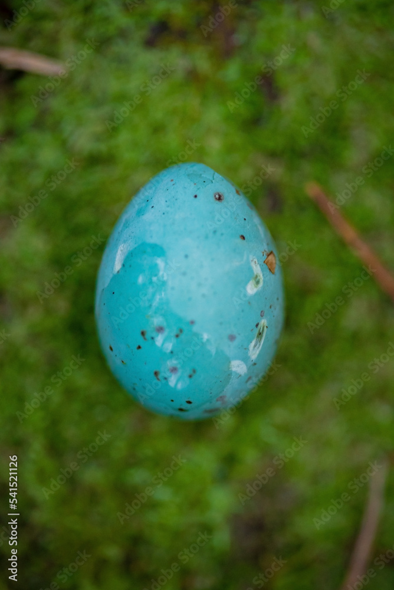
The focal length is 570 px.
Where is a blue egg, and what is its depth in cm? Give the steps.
Position in the image: (189, 294)
Edges: (187, 418), (191, 163)
Apparent span = √((191 − 187)² + (418 − 163)²) = 255 px
True span ≈ 2.8 cm
Distance = focal length × true span ÷ apparent span = 570 × 2.8 ÷ 255 = 6.3 cm
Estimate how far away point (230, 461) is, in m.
0.087
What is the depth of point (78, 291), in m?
0.085
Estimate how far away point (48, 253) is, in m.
0.086
